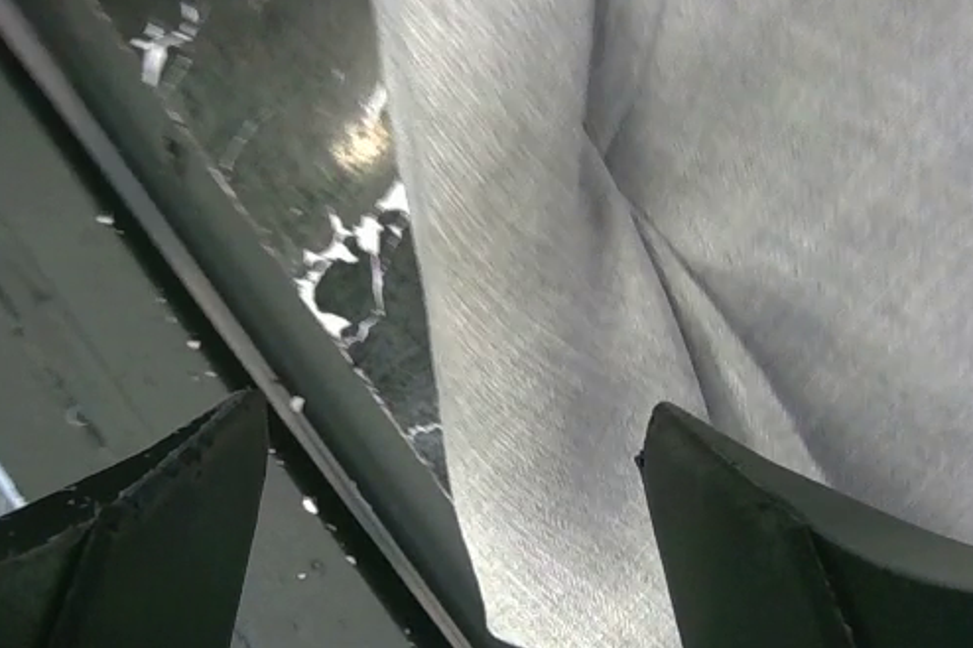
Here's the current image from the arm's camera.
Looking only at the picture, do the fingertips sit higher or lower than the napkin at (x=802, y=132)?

lower

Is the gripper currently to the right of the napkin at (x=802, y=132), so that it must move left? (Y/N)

N

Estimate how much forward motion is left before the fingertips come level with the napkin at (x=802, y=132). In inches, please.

2.0

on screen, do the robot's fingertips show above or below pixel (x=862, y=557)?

above

